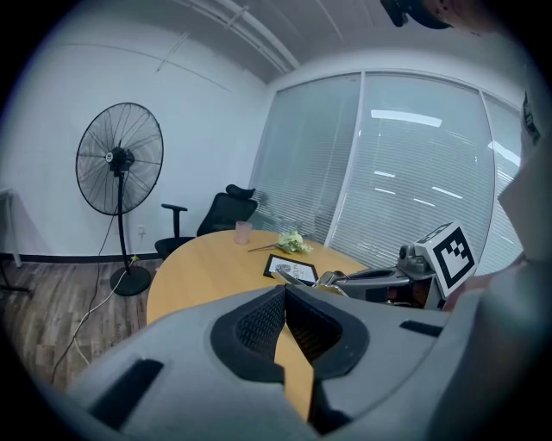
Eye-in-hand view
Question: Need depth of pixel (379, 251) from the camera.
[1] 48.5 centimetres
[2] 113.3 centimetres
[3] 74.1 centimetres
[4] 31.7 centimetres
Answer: [3] 74.1 centimetres

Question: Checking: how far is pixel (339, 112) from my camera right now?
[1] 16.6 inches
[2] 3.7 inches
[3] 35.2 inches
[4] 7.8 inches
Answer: [3] 35.2 inches

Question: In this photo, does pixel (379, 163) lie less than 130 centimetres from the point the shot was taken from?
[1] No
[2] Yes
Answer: [2] Yes

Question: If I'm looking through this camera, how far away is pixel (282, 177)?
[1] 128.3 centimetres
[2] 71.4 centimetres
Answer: [1] 128.3 centimetres

